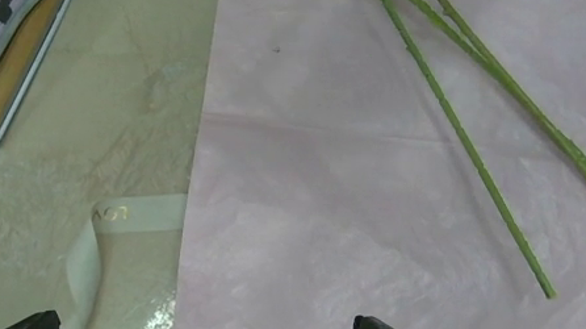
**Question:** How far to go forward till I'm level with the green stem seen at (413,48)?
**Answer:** 25 centimeters in the pointing direction.

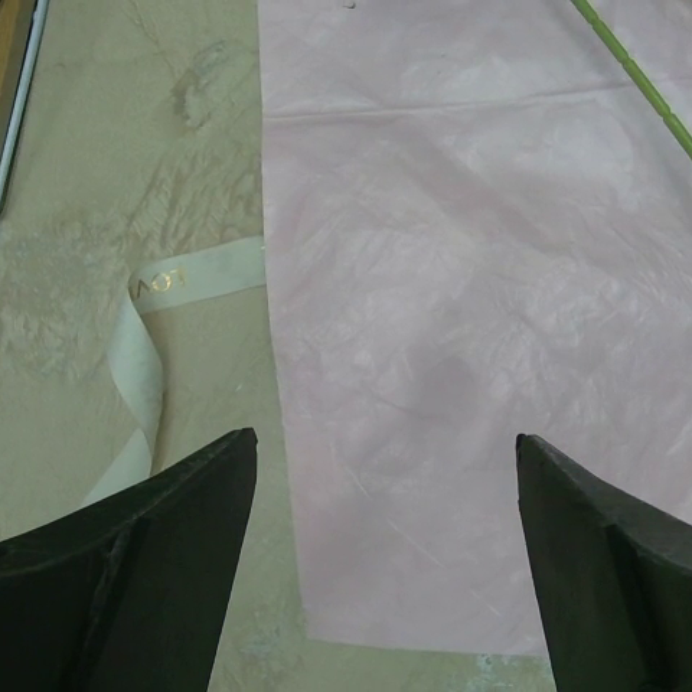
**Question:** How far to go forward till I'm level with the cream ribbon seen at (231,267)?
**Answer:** 14 centimeters in the pointing direction.

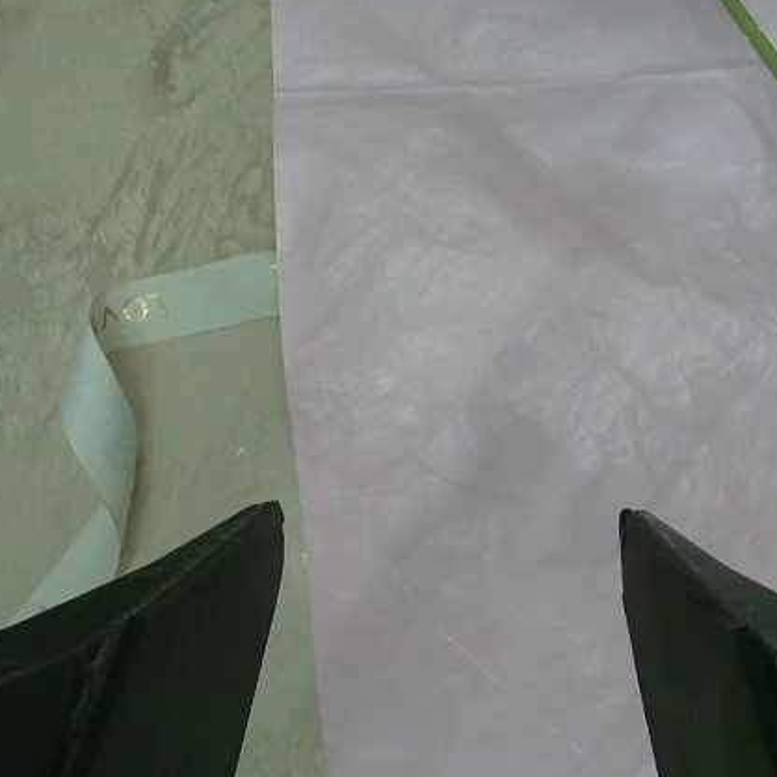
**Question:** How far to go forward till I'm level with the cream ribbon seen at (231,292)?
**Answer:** 14 centimeters in the pointing direction.

